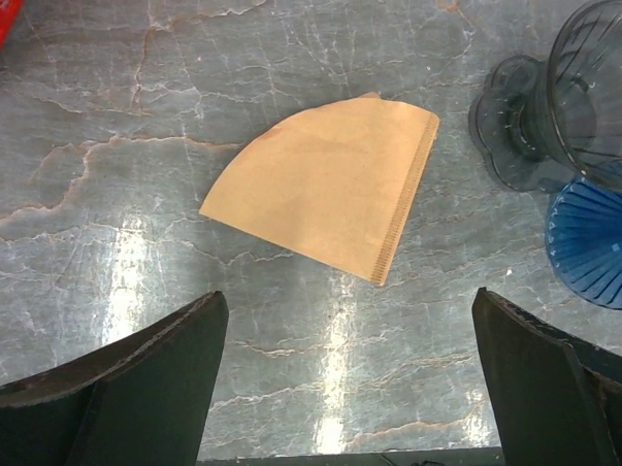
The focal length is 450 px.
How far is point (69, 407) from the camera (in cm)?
6.6
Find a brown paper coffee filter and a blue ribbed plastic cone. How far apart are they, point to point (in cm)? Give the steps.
Brown paper coffee filter: pixel (317, 186), depth ≈ 26.4 cm
Blue ribbed plastic cone: pixel (608, 263), depth ≈ 32.2 cm
Offset in the image plane ≈ 21.2 cm
Depth offset = 32.2 − 26.4 = 5.8 cm
Straight-line distance = √(offset in the image plane² + depth offset²) = √(21.2² + 5.8²) = 22.0 cm
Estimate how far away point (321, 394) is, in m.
0.274
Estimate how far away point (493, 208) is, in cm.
30.7
